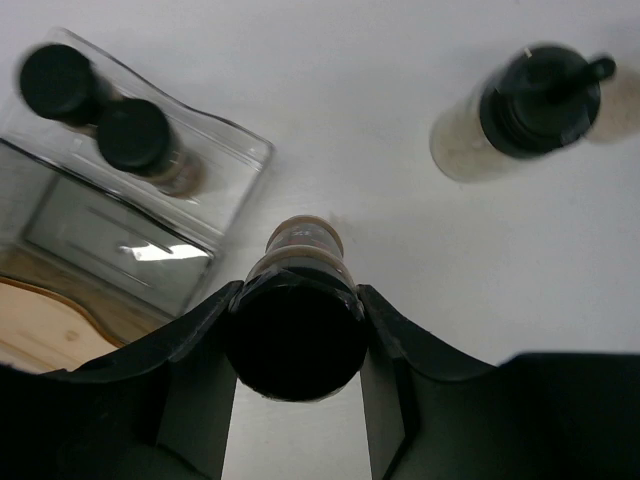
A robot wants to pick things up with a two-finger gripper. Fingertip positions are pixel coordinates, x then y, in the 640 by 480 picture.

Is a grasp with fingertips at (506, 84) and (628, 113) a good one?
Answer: Yes

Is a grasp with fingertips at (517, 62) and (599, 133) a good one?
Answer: Yes

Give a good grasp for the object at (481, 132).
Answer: [[482, 61], [631, 114]]

